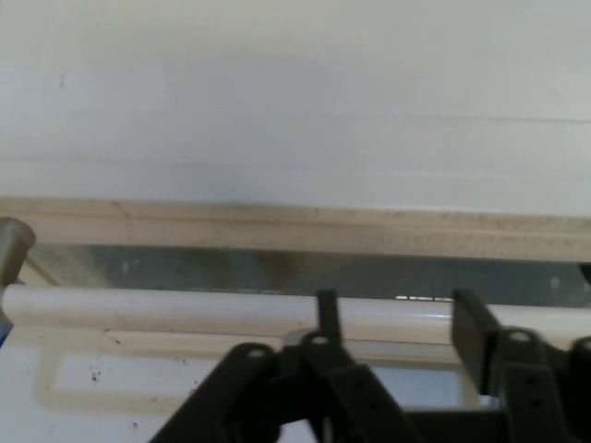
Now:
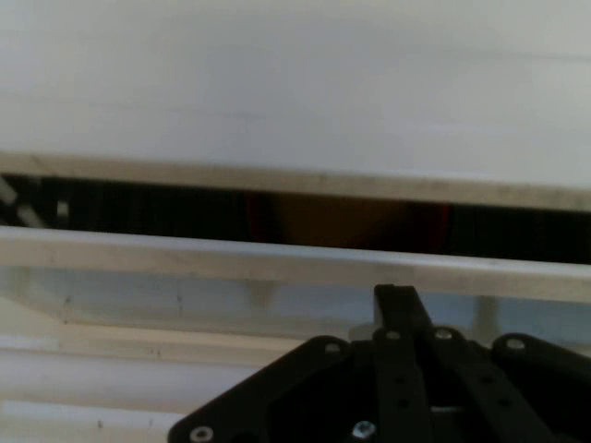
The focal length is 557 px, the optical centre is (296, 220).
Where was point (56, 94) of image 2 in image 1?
[128, 157]
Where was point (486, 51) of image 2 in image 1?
[432, 117]
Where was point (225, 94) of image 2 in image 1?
[247, 154]
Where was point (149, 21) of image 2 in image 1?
[190, 101]
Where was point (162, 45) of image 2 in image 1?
[200, 119]
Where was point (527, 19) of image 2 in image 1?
[463, 92]
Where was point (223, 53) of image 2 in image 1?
[244, 124]
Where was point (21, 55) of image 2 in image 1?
[100, 129]
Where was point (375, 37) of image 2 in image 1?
[353, 109]
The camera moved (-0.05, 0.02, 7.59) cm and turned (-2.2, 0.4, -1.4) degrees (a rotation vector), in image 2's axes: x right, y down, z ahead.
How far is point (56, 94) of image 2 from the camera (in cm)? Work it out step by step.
Match in image 1: (128, 157)
Lens distortion: small
Corrected for the turn = (128, 157) rotated by (2.2, -0.4, 1.4) degrees = (125, 131)
Shift in x = 125 - 56 = 69 px
Pixels from centre = 125 - 296 = -171 px
Depth = (focal length * move right - pixels from centre * move ahead) / shift = (557 * (-0.05) - (-171) * 7.59) / 69 = (-27.85 - (-1297.89)) / 69 = 1270.04 / 69 = 18.4 cm
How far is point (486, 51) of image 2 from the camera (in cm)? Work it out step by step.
Match in image 1: (432, 117)
Lens distortion: small
Corrected for the turn = (432, 117) rotated by (2.2, -0.4, 1.4) degrees = (432, 98)
Shift in x = 432 - 486 = -54 px
Pixels from centre = 432 - 296 = 136 px
Depth = (focal length * move right - pixels from centre * move ahead) / shift = (557 * (-0.05) - 136 * 7.59) / (-54) = (-27.85 - 1032.24) / (-54) = -1060.09 / (-54) = 19.6 cm
